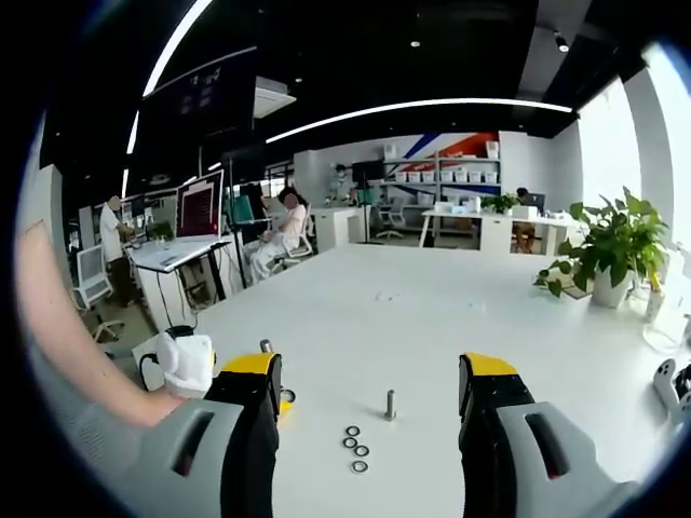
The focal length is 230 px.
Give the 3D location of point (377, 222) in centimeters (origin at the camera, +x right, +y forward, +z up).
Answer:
(34.6, 527.4, 80.6)

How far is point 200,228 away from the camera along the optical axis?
683 millimetres

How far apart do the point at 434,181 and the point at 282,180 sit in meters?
4.323

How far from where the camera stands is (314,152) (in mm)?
6455

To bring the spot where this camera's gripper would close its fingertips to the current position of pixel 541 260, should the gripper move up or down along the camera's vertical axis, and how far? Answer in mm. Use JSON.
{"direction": "up", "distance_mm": 42}

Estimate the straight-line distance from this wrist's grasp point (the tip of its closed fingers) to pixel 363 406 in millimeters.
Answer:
212

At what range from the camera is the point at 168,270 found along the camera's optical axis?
1.474 ft

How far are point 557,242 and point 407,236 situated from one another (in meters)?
2.952

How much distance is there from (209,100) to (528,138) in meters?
5.681

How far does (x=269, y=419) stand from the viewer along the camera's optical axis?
0.067 meters

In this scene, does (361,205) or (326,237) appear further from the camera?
(361,205)

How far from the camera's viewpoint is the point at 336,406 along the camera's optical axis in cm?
27.4

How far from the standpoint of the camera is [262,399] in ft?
0.219

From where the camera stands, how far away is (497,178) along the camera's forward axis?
13.745 feet

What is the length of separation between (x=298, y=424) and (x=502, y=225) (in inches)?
113.34

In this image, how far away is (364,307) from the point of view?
1.863ft

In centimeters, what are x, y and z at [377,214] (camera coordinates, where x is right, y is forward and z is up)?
(35.2, 534.0, 102.4)

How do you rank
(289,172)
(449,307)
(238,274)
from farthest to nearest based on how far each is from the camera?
(289,172)
(238,274)
(449,307)

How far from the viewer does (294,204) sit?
2344mm

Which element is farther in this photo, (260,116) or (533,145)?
(533,145)

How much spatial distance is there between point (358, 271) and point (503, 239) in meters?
2.384

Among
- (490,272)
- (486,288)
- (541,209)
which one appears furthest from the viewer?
(541,209)

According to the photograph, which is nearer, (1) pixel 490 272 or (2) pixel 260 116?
(1) pixel 490 272

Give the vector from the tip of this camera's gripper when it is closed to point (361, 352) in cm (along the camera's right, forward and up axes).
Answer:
(-1.4, 26.8, -11.8)

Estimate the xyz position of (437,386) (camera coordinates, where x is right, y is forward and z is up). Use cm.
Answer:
(11.4, 29.5, -19.6)

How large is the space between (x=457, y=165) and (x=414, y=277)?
4907 millimetres

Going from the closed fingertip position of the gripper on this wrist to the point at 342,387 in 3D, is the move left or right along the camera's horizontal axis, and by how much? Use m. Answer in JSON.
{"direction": "left", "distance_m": 0.041}
